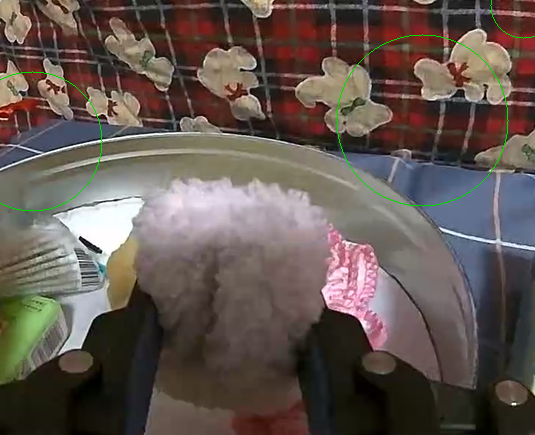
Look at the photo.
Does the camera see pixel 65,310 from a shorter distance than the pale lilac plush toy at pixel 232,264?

Nope.

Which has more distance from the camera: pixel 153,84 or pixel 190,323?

Pixel 153,84.

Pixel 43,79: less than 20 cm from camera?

Nope.

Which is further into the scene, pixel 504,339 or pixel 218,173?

Pixel 218,173.

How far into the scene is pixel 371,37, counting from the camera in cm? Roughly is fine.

About 31 cm.

